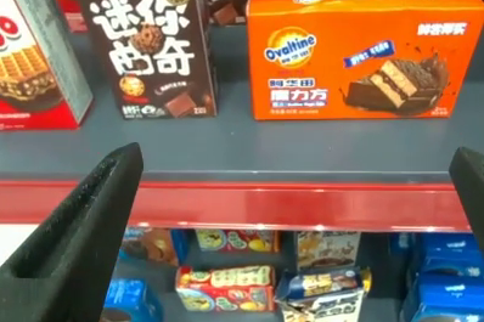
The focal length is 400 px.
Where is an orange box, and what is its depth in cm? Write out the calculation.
Pixel: (360, 54)
Edge pixels: (250, 56), (472, 51)
Size in the image = sqrt((472 - 250)^2 + (56 - 51)^2) = 222 px
True size ≈ 16.9 cm
Depth = focal length * true size / size in the image = 400 * 16.9 / 222 = 30.5 cm
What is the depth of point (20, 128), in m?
0.367
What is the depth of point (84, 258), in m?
0.086
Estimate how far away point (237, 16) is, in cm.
47.1
